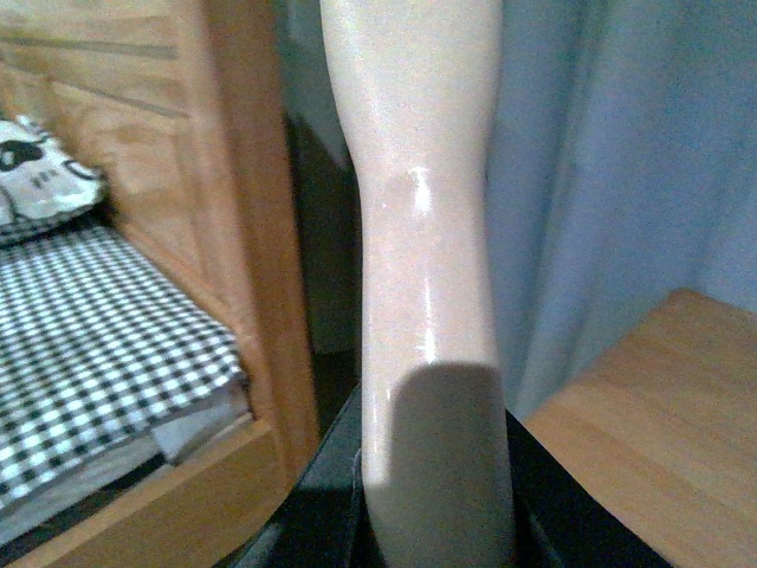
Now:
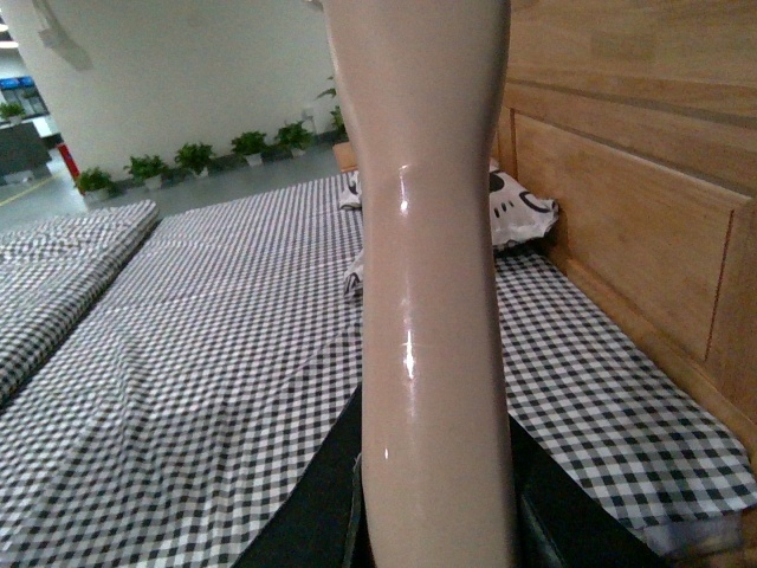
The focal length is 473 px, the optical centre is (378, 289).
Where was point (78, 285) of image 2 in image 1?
out of view
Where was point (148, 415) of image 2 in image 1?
out of view
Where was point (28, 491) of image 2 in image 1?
out of view
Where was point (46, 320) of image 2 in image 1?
out of view
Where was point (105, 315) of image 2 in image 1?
out of view
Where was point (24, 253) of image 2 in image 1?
out of view
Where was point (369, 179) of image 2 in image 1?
moved
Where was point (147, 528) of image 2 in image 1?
out of view
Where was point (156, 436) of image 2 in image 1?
out of view
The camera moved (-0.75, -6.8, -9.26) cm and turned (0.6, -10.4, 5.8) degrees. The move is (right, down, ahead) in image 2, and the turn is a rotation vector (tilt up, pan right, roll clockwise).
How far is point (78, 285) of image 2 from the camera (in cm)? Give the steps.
In image 1: out of view, so can't triangulate
Depth: about 107.2 cm
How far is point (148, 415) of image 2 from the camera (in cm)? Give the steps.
In image 1: out of view, so can't triangulate
Depth: about 70.6 cm
